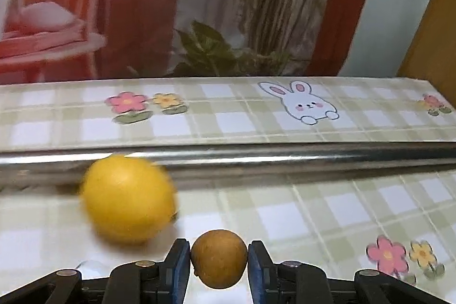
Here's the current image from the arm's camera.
If this photo were rotated 180 degrees, which would then sit nearer the bottom edge, the yellow fruit at (129, 194) or the small round brown fruit at (219, 253)?
The yellow fruit
Suppose the small round brown fruit at (219, 253) were placed in the yellow fruit at (129, 194)'s spot. Would it appear larger in the camera image than it does now?
No
A time-of-flight sensor at the camera times light round trips. Which gives the longer round trip: the small round brown fruit at (219, 253) or the yellow fruit at (129, 194)?
The yellow fruit
For an arm entering from the left edge of the camera's view, which of the yellow fruit at (129, 194) or the small round brown fruit at (219, 253) is first in line?
The yellow fruit
A vertical line sweeps across the photo from right to left. Which does it reach last, the small round brown fruit at (219, 253) or the yellow fruit at (129, 194)?
The yellow fruit
